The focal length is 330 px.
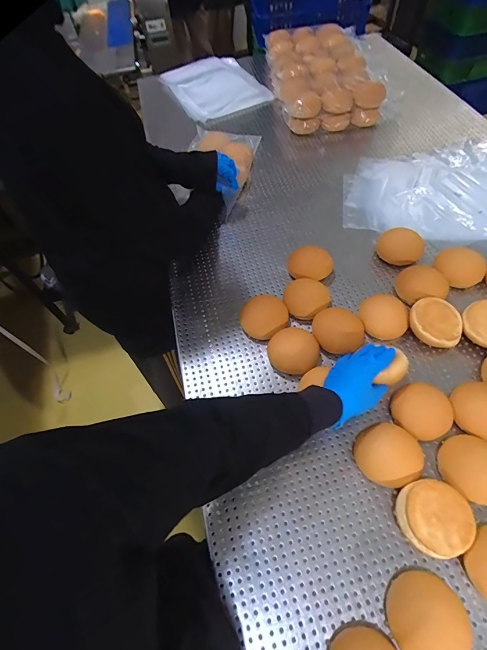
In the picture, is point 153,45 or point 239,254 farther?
point 153,45

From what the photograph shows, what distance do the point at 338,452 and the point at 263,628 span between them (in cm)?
26.7

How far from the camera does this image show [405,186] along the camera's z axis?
2.989ft

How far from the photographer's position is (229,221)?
35.16 inches

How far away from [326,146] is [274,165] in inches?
8.77

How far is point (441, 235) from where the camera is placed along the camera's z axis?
0.82m

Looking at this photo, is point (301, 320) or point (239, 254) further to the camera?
point (239, 254)

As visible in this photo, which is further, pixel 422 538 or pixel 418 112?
pixel 418 112

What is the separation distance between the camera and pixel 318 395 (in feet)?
1.70

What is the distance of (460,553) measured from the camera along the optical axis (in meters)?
0.46

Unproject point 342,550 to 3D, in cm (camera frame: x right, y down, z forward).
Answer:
(14.9, 34.1, 50.2)

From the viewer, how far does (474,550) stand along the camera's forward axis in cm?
46.5

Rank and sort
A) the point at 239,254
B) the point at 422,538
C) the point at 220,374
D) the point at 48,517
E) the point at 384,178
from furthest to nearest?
1. the point at 384,178
2. the point at 239,254
3. the point at 220,374
4. the point at 422,538
5. the point at 48,517

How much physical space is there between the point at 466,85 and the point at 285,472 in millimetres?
2719

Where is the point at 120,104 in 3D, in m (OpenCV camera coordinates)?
(-0.202, -0.359, 0.543)

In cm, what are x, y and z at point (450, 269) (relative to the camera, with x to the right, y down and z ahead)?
(44.3, -11.9, 71.1)

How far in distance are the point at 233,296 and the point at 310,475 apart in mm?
403

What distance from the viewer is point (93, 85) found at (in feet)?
1.38

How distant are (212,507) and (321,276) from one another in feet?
1.71

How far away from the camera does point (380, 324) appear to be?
2.191ft

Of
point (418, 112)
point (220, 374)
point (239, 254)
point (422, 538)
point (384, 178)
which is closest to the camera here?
point (422, 538)

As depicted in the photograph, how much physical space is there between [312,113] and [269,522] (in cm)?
110.0

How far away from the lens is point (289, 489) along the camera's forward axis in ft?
1.79
